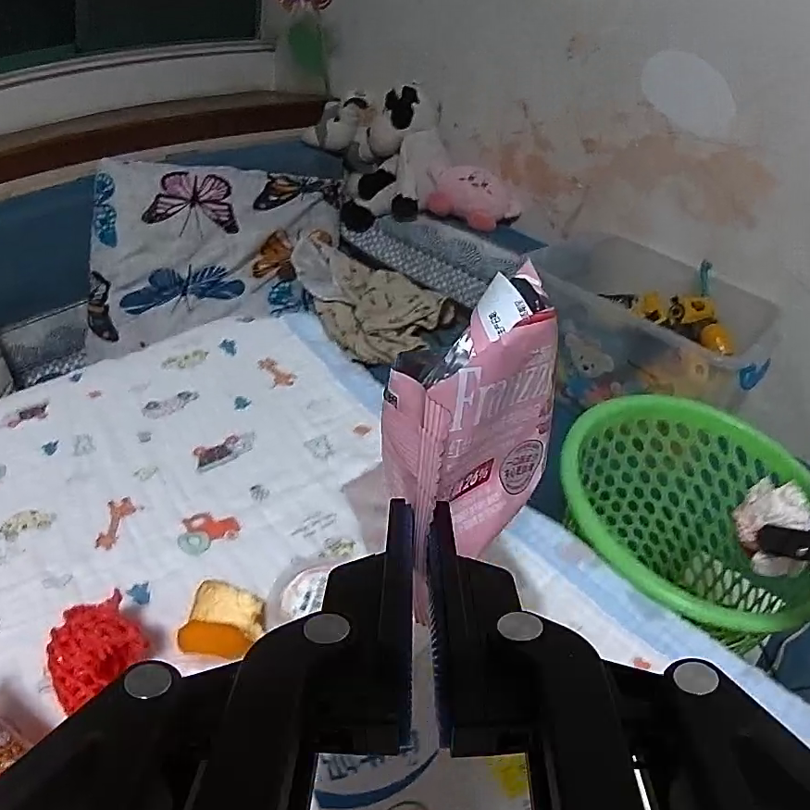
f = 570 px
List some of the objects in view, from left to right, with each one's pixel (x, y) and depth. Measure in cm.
- red mesh ball: [93, 645]; 22.8 cm
- butterfly print pillow: [175, 248]; 109.5 cm
- panda plush toy: [398, 151]; 133.2 cm
- pink plush toy: [475, 195]; 125.0 cm
- clear plastic storage box: [607, 350]; 90.0 cm

